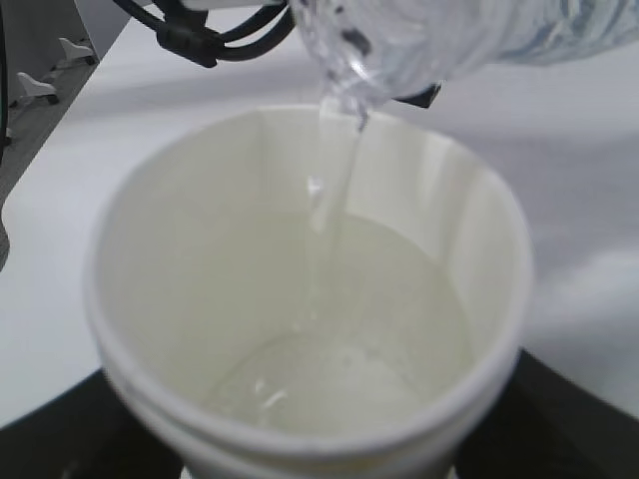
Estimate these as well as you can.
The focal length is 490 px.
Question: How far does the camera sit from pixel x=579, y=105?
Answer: I'd say 30.3 centimeters.

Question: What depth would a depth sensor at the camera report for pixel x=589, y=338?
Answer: It's 17.2 centimeters away.

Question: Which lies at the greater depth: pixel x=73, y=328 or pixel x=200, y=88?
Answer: Pixel x=200, y=88 is the farther one.

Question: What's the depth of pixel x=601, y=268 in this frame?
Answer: It's 19.6 centimeters away.

